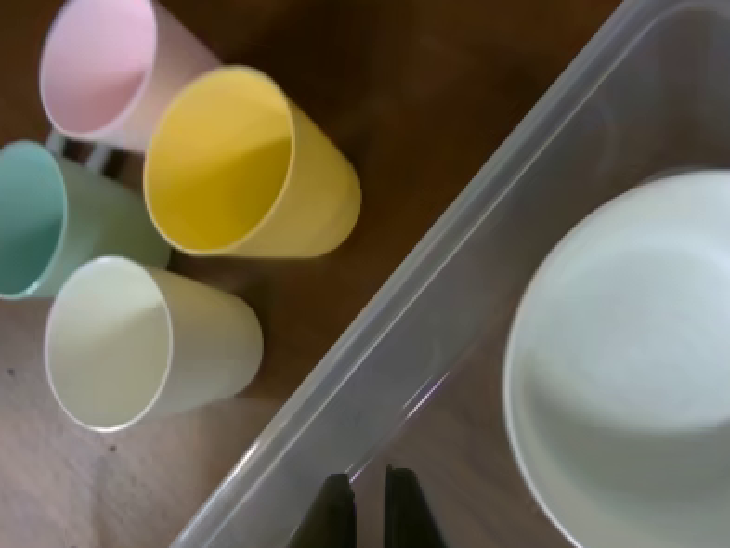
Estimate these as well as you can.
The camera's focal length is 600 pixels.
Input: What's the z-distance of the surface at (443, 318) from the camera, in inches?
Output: Close to 9.4 inches.
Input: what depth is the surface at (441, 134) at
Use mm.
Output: The depth is 297 millimeters.
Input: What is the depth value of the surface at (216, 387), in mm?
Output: The surface at (216, 387) sits about 289 millimeters away.
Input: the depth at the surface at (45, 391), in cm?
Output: The depth is 39.2 centimeters.
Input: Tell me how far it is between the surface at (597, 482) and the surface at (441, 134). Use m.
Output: About 0.175 meters apart.
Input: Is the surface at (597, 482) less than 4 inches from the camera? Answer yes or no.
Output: no
